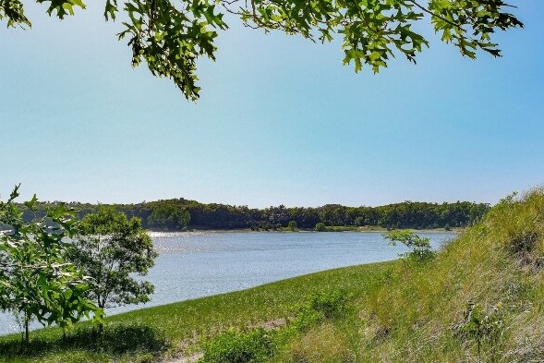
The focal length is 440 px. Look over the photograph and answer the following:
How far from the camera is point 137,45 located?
12.3 ft

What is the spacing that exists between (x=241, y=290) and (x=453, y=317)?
90.5 ft

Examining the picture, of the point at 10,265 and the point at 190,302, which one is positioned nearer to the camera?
the point at 10,265

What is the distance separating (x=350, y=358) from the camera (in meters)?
6.65

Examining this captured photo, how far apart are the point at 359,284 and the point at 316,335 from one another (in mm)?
19540

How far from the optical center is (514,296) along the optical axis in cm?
617

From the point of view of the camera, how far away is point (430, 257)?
14006 mm

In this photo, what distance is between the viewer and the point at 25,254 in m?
4.17

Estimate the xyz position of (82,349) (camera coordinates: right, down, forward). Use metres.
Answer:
(-7.36, 6.53, 17.45)

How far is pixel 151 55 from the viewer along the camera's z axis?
12.4ft

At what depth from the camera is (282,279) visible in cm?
3939

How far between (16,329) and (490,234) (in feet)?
80.5

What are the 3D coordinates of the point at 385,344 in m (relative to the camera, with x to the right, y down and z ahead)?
(1.76, 2.52, 6.84)

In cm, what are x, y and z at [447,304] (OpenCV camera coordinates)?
(276, 193, 691)

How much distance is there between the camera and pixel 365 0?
3.75 metres

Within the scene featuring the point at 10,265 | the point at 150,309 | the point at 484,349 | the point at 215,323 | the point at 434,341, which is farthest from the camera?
the point at 150,309

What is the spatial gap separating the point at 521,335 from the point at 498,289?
1.81m

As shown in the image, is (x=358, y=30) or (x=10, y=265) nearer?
(x=358, y=30)

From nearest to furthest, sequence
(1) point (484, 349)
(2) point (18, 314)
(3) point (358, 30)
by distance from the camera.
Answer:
1. (3) point (358, 30)
2. (1) point (484, 349)
3. (2) point (18, 314)

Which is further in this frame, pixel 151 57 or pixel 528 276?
pixel 528 276

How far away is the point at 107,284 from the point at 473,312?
689 inches

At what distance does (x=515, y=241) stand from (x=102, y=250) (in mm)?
17219

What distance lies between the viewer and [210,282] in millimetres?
39917
